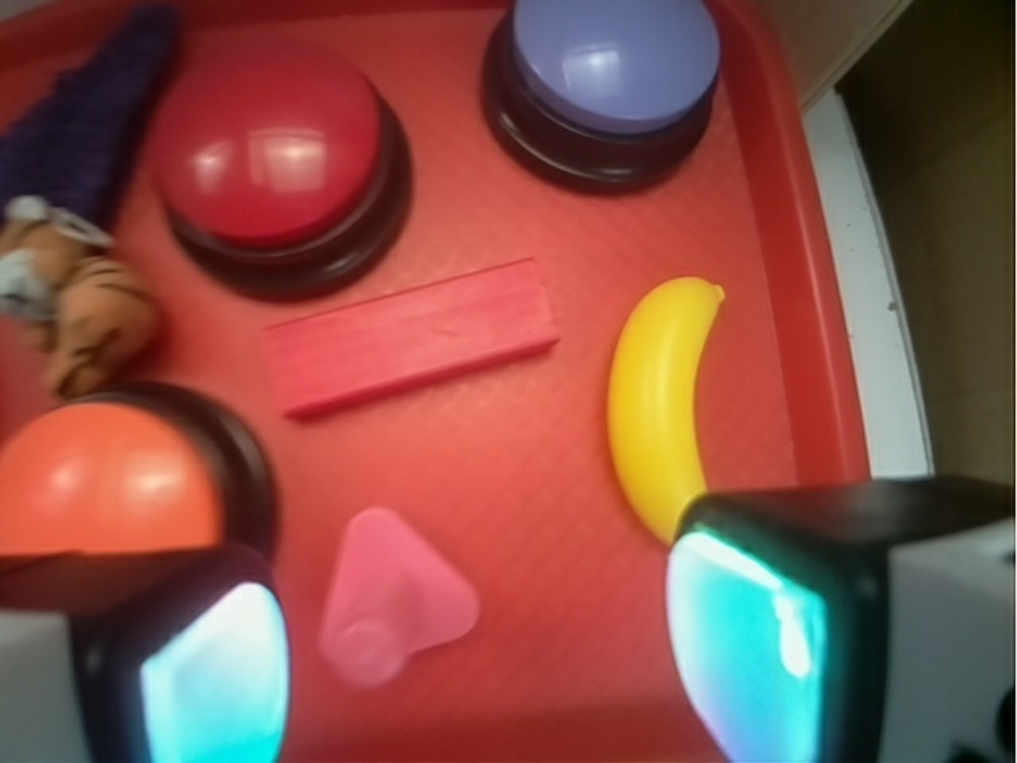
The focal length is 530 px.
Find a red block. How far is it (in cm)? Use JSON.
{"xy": [412, 337], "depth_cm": 16.7}
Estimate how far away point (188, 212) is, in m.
0.150
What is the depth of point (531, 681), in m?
0.167
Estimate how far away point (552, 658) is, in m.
0.169
